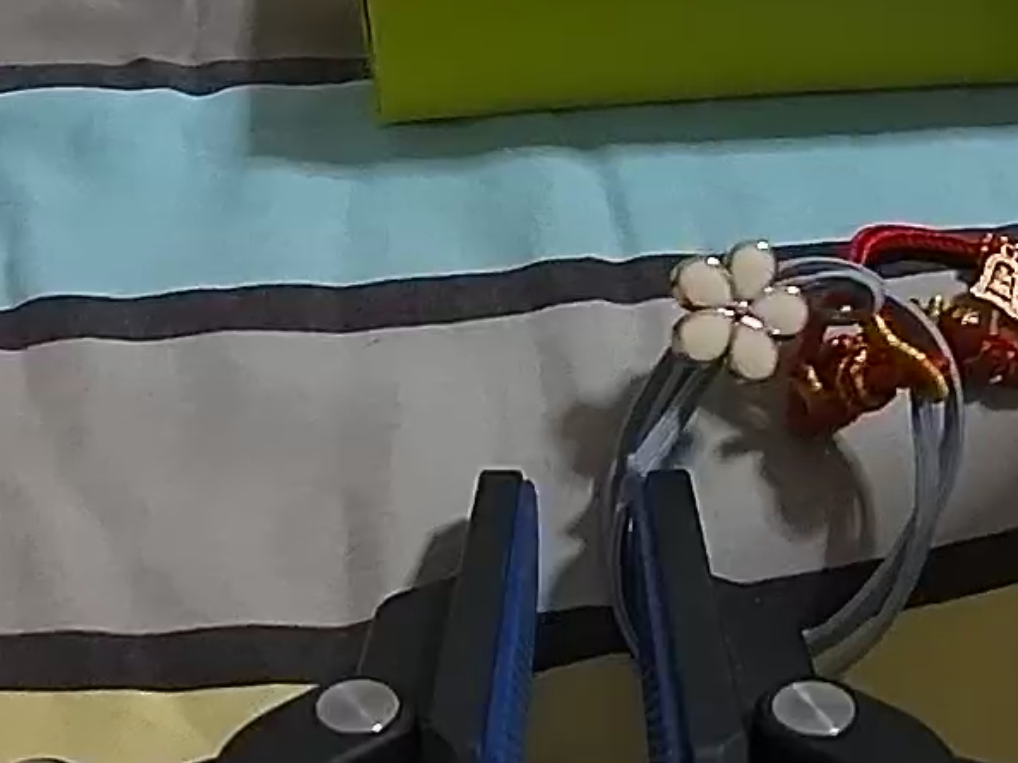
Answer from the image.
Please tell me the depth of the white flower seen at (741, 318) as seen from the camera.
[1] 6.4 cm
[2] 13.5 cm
2
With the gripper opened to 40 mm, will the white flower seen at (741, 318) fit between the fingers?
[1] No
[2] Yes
2
